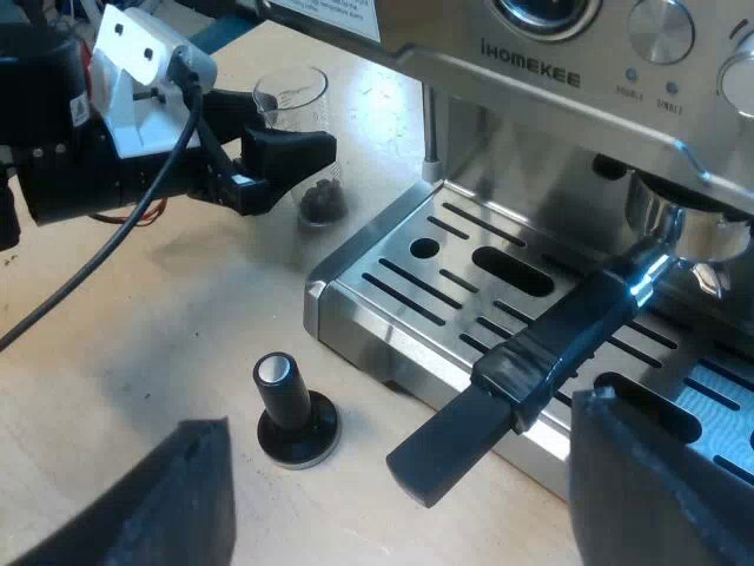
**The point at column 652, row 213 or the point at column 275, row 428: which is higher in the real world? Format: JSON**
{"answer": "point at column 652, row 213"}

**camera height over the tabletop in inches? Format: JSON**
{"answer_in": 15.2}

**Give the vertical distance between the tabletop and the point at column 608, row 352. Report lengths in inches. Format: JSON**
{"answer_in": 2.2}

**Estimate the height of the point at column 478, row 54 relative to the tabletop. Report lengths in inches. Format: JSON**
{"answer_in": 9.8}

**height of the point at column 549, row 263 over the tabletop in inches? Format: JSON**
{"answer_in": 2.2}

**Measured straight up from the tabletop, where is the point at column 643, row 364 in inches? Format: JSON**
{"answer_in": 2.2}

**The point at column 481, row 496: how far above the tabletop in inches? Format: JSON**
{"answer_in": 0.0}

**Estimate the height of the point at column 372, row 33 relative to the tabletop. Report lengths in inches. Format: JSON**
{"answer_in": 9.5}

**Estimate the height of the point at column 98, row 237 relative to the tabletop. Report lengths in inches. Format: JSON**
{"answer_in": 0.0}

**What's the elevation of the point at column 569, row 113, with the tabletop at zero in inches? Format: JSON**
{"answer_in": 9.4}

